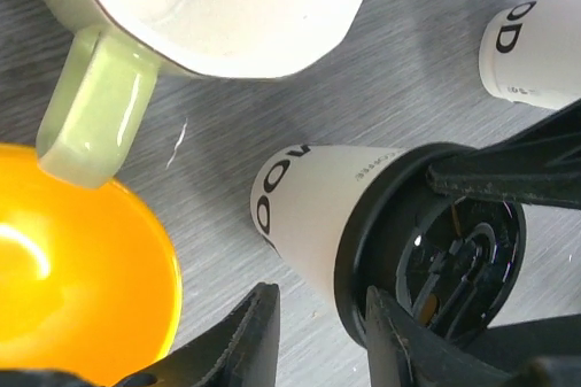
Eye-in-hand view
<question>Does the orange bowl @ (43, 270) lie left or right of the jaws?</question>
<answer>left</answer>
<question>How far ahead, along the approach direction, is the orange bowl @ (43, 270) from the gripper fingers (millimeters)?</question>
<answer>approx. 22 millimeters</answer>
